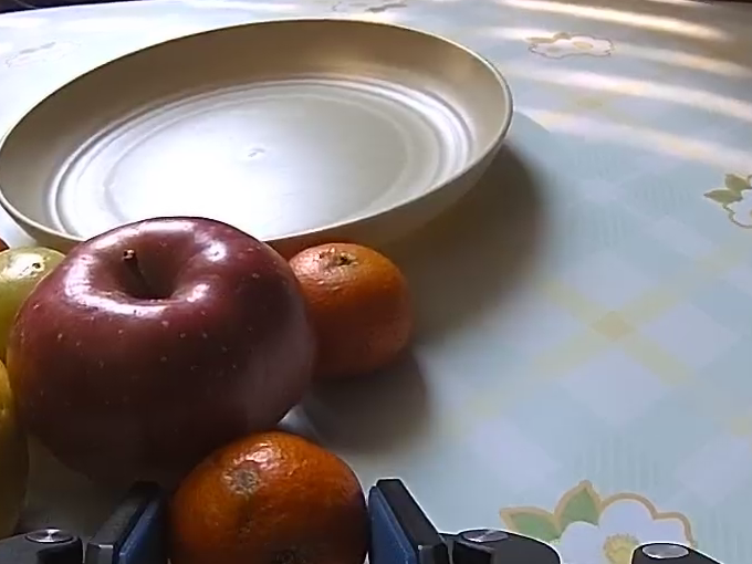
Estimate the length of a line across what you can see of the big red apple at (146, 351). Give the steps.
Real size ≈ 6.5 cm
Opposite edges: (23, 418), (291, 273)
Size in the image = sqrt((291 - 23)^2 + (418 - 273)^2) = 305 px
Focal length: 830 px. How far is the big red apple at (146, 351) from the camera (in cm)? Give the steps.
Distance = focal length * real size / size in the image = 830 * 6.5 / 305 = 17.7 cm
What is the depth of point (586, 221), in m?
0.27
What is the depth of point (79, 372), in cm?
16.2
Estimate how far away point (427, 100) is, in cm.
33.6
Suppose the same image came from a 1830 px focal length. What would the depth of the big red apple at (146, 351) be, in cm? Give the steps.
Distance = focal length * real size / size in the image = 1830 * 6.5 / 305 = 39.0 cm
